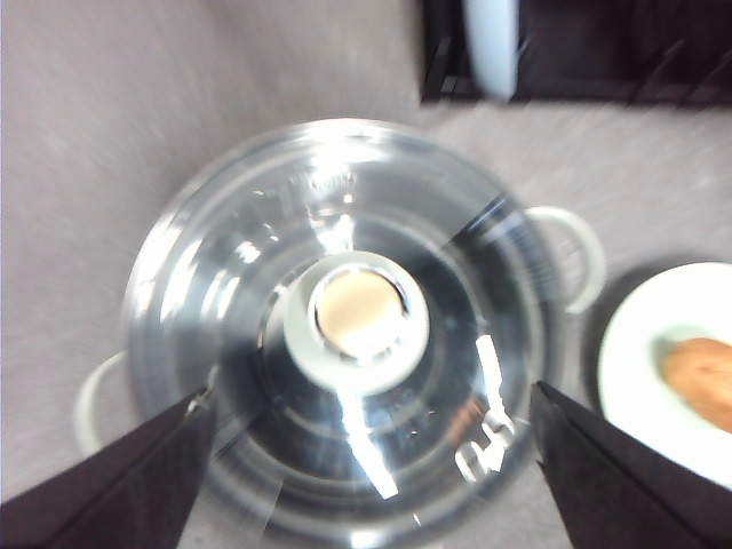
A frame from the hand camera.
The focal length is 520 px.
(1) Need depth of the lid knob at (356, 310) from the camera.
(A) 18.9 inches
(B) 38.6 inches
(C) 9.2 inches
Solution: (C) 9.2 inches
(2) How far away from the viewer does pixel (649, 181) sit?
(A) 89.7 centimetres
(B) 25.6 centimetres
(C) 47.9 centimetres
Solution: (C) 47.9 centimetres
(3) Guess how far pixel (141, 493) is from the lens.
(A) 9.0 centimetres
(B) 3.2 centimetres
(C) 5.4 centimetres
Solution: (A) 9.0 centimetres
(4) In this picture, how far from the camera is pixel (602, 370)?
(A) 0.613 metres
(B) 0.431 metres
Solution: (B) 0.431 metres
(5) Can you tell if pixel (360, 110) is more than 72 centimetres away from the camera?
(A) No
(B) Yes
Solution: (A) No
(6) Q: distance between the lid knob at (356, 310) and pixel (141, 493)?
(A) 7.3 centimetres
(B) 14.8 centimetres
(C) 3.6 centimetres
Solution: (B) 14.8 centimetres
